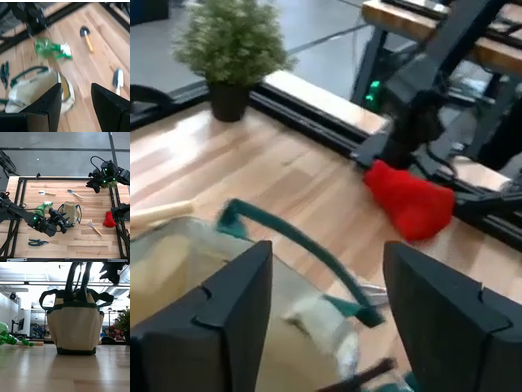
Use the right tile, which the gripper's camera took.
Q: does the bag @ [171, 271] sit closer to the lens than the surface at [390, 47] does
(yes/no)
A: Yes.
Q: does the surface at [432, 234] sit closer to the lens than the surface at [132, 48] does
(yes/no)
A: Yes.
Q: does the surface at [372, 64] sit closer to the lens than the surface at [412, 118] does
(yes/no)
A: No.
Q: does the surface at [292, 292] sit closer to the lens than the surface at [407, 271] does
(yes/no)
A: No.
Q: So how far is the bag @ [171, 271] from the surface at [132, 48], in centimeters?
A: 309.7
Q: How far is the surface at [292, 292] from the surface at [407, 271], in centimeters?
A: 19.2
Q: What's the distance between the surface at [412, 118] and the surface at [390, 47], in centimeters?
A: 121.8
